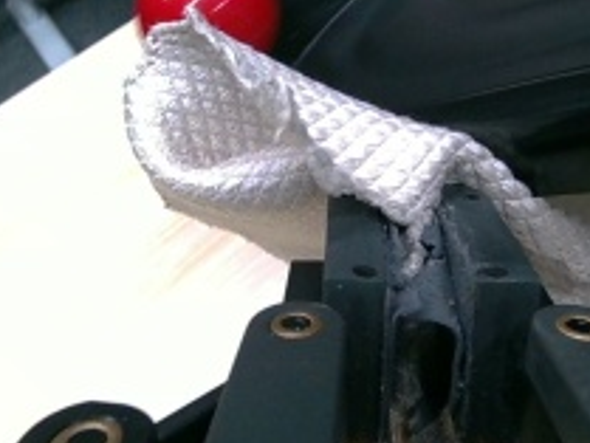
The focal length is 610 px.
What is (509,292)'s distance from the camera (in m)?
0.07

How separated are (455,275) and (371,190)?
1.9 cm

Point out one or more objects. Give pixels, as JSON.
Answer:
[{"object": "white cloth", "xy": [320, 150]}]

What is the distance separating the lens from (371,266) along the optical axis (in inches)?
3.19

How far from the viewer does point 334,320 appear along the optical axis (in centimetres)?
7.3

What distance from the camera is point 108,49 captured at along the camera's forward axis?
384mm

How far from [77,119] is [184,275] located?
0.437 ft

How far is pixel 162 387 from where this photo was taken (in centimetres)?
24.9

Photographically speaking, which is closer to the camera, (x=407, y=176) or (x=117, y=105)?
(x=407, y=176)

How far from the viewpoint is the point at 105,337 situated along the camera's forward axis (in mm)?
269

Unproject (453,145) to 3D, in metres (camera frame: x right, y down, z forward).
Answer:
(0.026, -0.013, 0.099)

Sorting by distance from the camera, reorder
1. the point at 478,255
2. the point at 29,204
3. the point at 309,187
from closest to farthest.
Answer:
the point at 478,255, the point at 309,187, the point at 29,204

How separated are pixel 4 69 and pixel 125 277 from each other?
1.43 meters

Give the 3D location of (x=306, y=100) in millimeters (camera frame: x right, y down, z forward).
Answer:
(2, -20, 102)

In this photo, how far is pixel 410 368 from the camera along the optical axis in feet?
0.28

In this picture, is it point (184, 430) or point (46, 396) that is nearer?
point (184, 430)

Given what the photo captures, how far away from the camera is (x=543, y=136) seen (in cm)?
9.8

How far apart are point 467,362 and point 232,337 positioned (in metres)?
0.18
